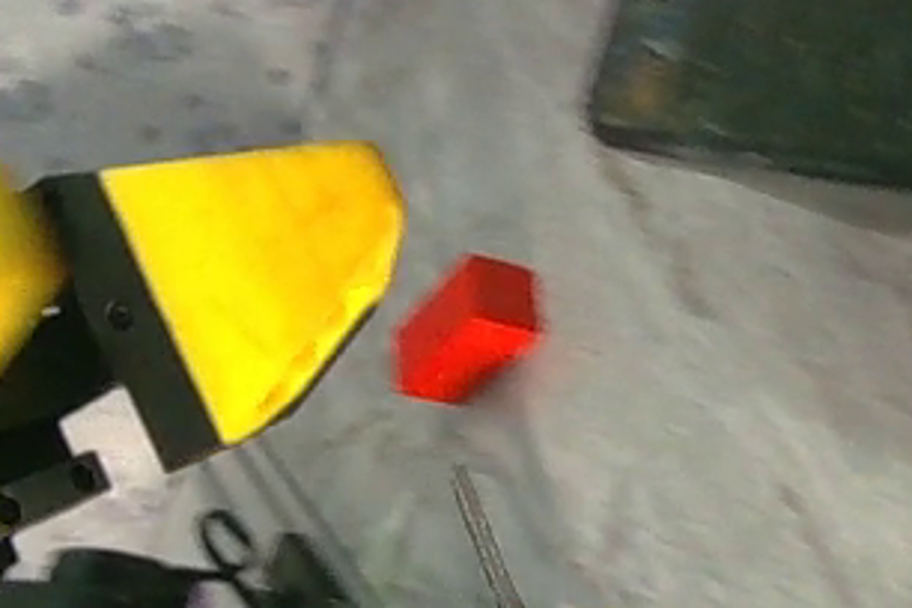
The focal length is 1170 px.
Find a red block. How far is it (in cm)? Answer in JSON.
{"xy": [475, 326], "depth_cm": 41.3}
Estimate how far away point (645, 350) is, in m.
0.372
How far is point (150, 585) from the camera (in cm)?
42.9
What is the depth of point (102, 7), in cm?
68.0
